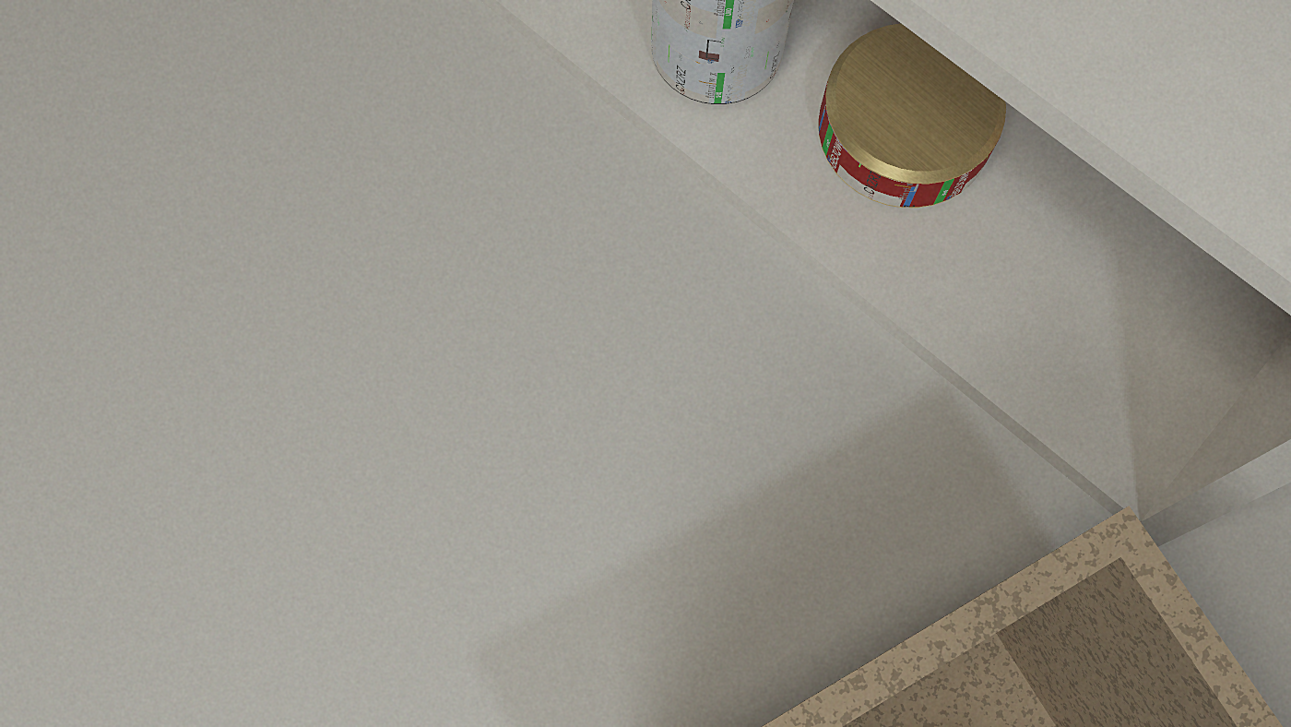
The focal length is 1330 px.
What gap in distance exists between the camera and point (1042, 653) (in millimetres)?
546

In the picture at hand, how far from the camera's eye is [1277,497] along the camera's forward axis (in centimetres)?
61.2

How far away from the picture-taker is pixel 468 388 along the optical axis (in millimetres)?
625

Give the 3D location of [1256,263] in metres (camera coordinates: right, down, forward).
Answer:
(0.184, -0.030, 0.401)

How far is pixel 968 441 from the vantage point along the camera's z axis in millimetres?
619

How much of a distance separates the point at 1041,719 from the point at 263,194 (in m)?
0.440

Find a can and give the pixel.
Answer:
(906,120)

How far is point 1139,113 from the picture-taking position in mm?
413

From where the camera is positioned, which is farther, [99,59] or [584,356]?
[99,59]

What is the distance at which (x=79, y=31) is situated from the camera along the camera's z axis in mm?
683

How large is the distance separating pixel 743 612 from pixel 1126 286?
0.784 feet

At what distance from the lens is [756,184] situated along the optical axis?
64.5 centimetres

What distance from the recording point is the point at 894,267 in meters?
0.631

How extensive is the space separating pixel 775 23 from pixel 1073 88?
212mm

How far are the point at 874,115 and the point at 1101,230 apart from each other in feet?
0.412

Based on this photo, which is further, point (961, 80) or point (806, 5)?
point (806, 5)

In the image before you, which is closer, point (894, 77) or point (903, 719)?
point (903, 719)

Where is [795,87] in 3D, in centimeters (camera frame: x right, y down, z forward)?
(7.5, -13.8, 66.1)
